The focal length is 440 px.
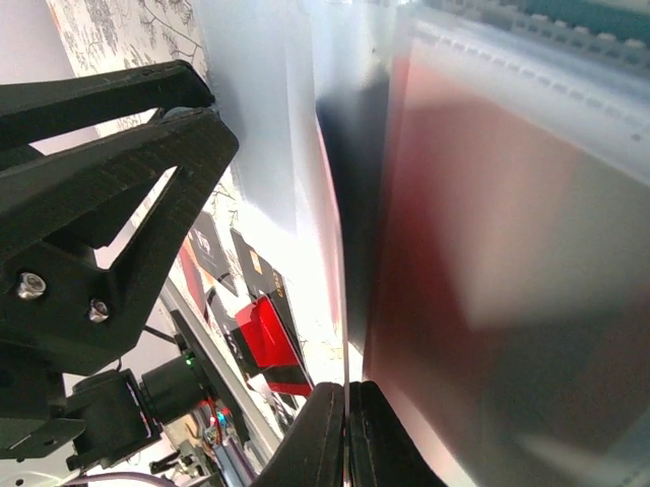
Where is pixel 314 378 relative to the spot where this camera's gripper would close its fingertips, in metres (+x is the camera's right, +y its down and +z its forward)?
(-0.011, 0.027, 0.102)

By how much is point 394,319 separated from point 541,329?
4.7 centimetres

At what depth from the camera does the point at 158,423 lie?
466 millimetres

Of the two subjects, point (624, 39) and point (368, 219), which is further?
point (368, 219)

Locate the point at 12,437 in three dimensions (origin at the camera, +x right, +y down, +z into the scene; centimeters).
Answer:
(-8.3, 5.2, 11.8)

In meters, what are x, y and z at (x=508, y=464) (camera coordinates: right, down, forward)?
(0.042, 0.050, 0.096)

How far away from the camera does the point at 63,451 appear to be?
40.5 centimetres

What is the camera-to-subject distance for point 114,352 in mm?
135

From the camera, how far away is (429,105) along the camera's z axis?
0.08 meters

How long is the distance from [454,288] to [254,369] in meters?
0.24

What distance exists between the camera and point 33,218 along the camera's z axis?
10.1cm

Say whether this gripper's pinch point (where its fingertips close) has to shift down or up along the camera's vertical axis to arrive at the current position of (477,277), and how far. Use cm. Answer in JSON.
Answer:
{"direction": "up", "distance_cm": 2.8}

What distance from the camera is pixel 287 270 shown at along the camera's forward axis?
6.74 inches

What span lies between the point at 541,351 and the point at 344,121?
0.06 m

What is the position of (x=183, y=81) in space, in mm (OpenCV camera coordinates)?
(-42, -48, 130)

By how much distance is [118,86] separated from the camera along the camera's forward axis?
123 mm

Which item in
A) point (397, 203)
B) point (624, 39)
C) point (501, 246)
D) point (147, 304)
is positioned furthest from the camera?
point (147, 304)

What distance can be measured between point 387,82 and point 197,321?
0.44 metres

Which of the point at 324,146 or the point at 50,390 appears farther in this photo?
the point at 50,390

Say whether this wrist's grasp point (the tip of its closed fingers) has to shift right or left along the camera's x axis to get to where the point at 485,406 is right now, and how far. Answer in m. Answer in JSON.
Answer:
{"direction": "right", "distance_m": 0.030}

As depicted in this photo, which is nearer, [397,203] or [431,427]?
[397,203]

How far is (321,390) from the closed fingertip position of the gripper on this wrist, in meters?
0.01

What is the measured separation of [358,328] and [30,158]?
0.372 ft

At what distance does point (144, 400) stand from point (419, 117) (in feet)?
1.54

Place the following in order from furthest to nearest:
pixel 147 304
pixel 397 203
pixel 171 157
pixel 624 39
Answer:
pixel 147 304 → pixel 171 157 → pixel 397 203 → pixel 624 39

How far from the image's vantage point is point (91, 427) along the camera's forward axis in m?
0.42

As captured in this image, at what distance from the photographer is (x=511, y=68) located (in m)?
0.06
